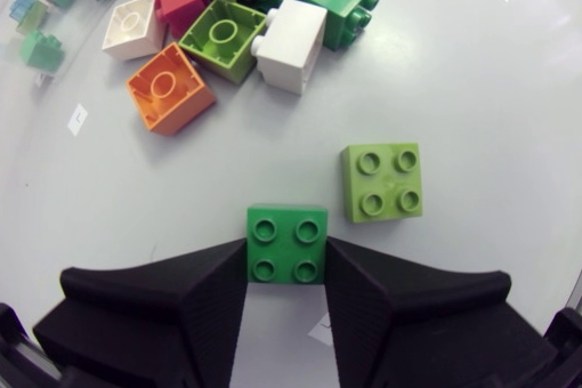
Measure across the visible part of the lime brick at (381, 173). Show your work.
Physical span ≈ 3.1 cm
Edges: (380, 143), (384, 220)
Span in pixels = √((384 - 380)² + (220 - 143)²) = 77 px
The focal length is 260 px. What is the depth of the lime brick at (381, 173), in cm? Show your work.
Distance = focal length · physical span / span in pixels = 260 · 3.1 / 77 = 10.5 cm
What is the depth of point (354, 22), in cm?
9.5
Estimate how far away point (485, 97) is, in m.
0.115
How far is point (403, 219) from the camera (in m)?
0.116
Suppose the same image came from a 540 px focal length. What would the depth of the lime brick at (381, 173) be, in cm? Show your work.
Distance = focal length · physical span / span in pixels = 540 · 3.1 / 77 = 21.7 cm
